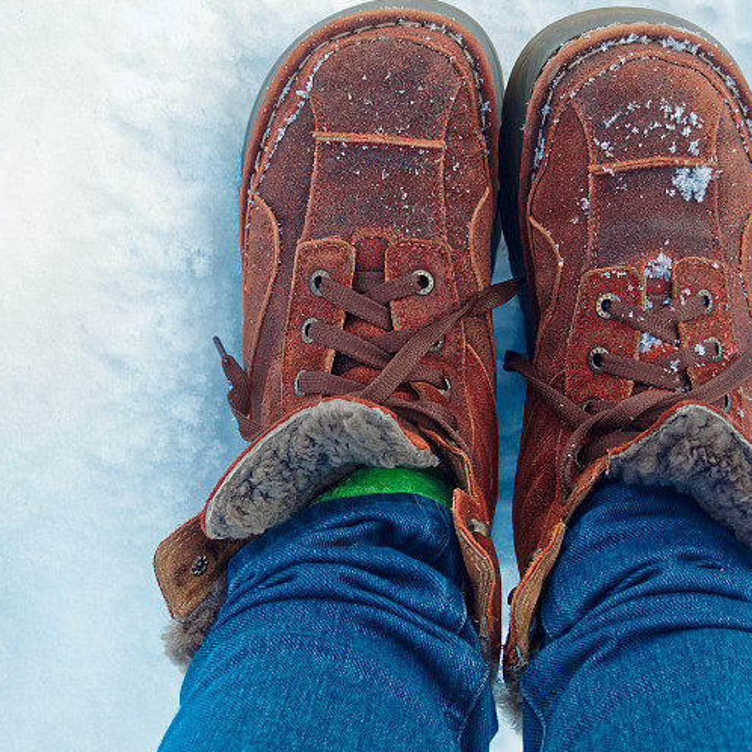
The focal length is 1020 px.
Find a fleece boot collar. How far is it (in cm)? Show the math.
Location: (272, 502)
Edge pixels: (163, 595), (384, 408)
Size in the image = √((384 − 163)² + (595 − 408)²) = 289 px
Physical size ≈ 10.3 cm
Depth = focal length × physical size / size in the image = 1020 × 10.3 / 289 = 36.4 cm
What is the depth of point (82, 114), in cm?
46.8
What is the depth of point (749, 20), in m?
0.498
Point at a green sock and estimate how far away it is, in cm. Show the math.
Location: (390, 485)
Edge pixels: (313, 499), (449, 485)
Size in the image = √((449 − 313)² + (499 − 485)²) = 137 px
Physical size ≈ 5.1 cm
Depth = focal length × physical size / size in the image = 1020 × 5.1 / 137 = 38.0 cm
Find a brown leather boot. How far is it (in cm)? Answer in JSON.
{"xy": [647, 299], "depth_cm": 45.8}
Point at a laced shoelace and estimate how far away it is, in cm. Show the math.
Location: (379, 349)
Edge pixels: (225, 373), (515, 292)
Size in the image = √((515 − 225)² + (373 − 292)²) = 301 px
Physical size ≈ 12.9 cm
Depth = focal length × physical size / size in the image = 1020 × 12.9 / 301 = 43.7 cm
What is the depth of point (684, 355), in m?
0.441
